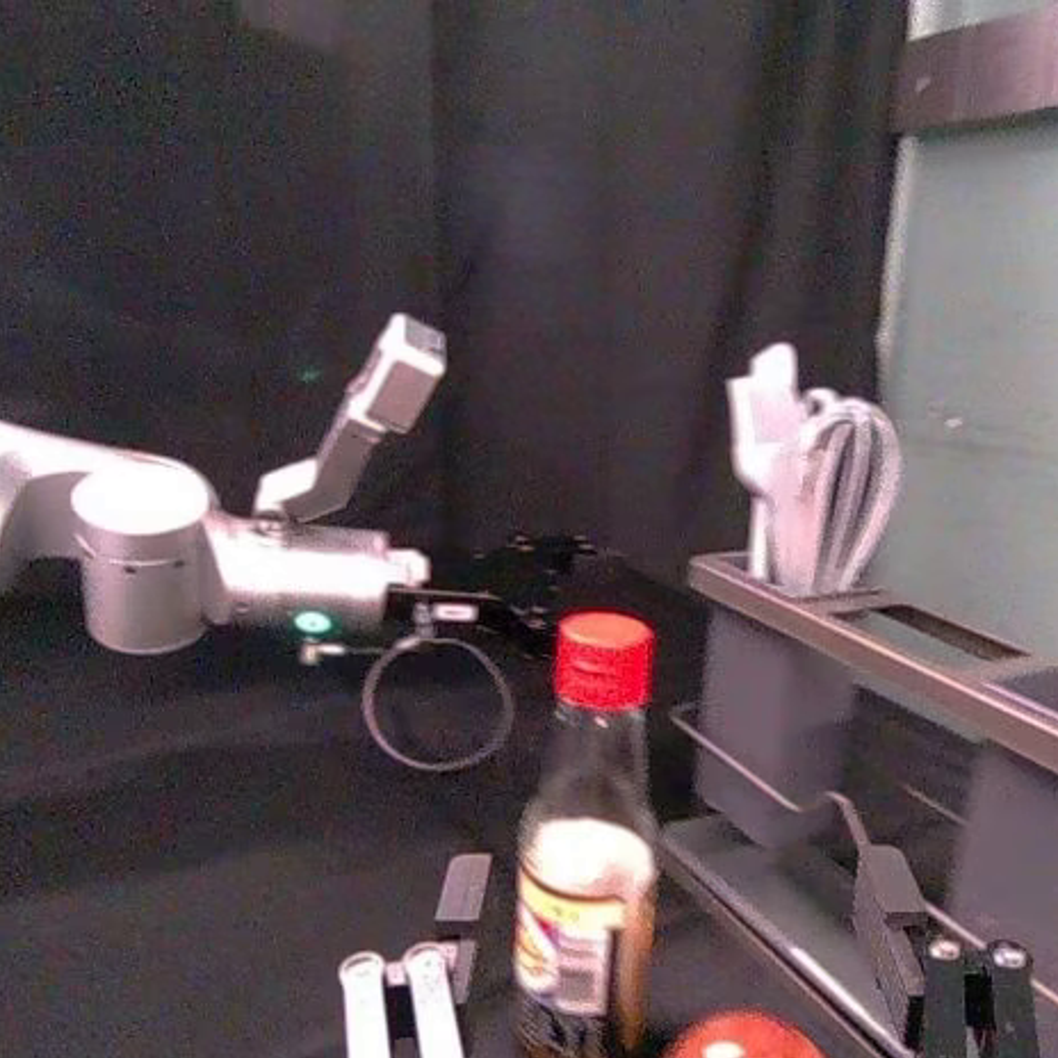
- What width must the gripper clear to close on the red cap at (603, 650) in millimeters? Tell me briefly.
- About 30 mm.
- What depth would a depth sensor at the camera report for the red cap at (603, 650) in millimeters? Tell me briefly.
- It's roughly 277 mm from the lens.
